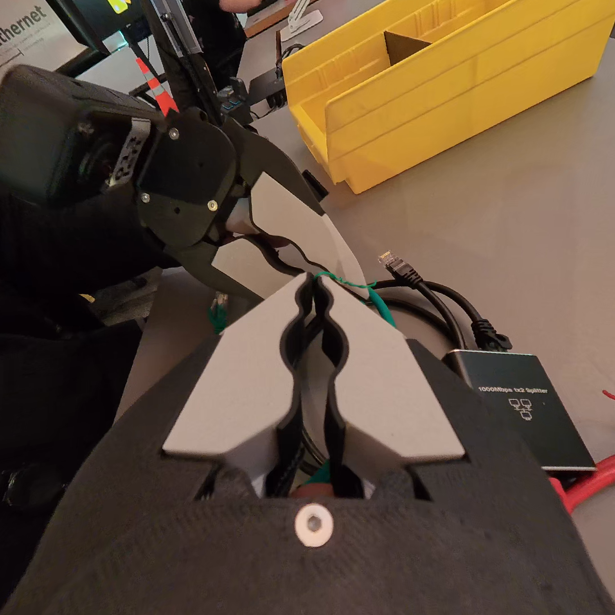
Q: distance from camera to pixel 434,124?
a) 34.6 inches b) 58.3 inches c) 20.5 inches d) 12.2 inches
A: d) 12.2 inches
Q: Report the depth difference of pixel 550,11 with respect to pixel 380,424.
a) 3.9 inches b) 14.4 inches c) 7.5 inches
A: c) 7.5 inches
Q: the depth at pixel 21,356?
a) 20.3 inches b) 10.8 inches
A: b) 10.8 inches
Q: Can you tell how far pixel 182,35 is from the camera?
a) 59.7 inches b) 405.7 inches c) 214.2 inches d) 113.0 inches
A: a) 59.7 inches
